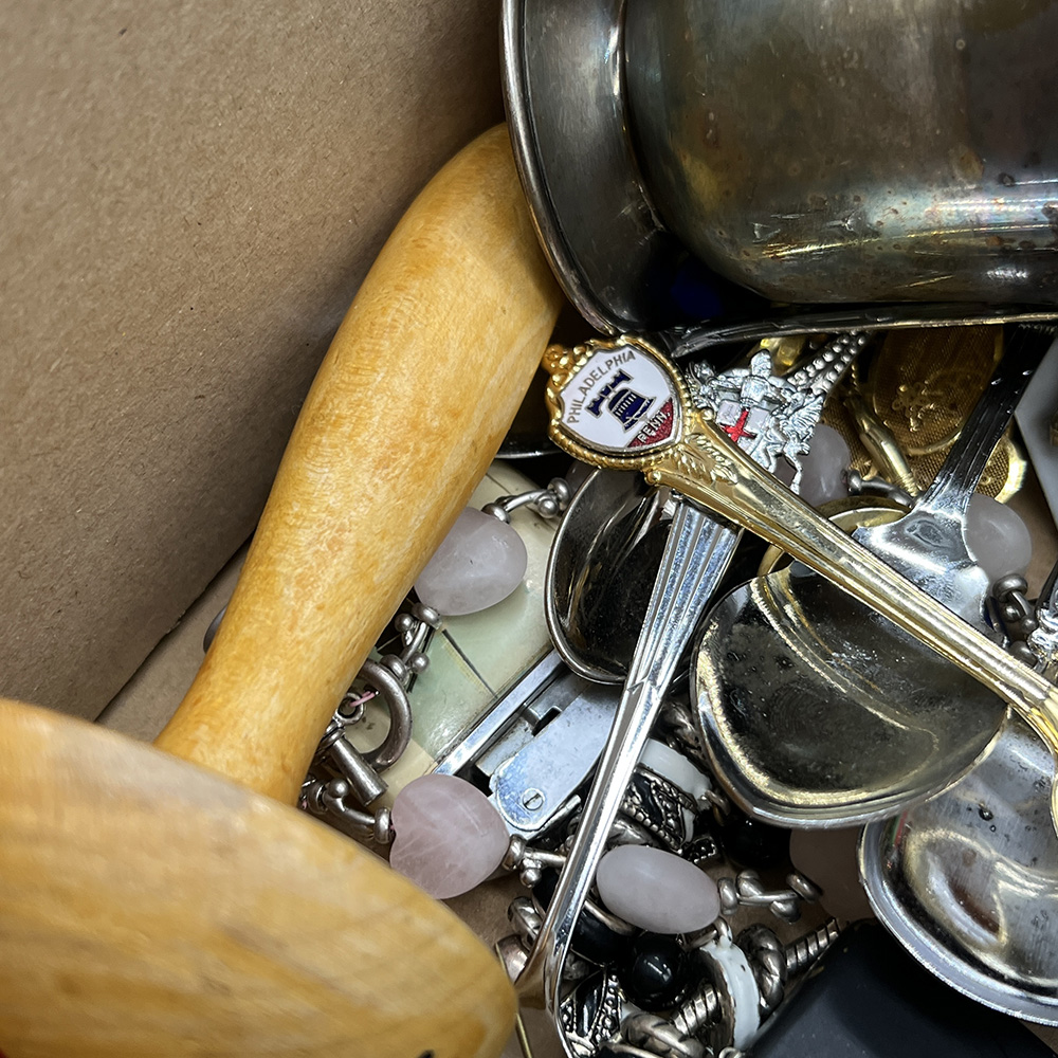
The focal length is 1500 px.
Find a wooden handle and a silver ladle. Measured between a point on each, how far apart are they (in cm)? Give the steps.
Wooden handle: pixel (372, 466), depth ≈ 16.9 cm
Silver ladle: pixel (687, 563), depth ≈ 18.3 cm
Gap across the image ≈ 3.9 cm
Depth gap = 18.3 - 16.9 = 1.4 cm
Total distance = sqrt(gap across the image^2 + depth gap^2) = sqrt(3.9^2 + 1.4^2) = 4.1 cm
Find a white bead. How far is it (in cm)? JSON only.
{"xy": [445, 835], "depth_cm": 17.5}
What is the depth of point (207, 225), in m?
0.166
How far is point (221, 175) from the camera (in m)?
0.164
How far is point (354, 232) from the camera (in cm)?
18.5
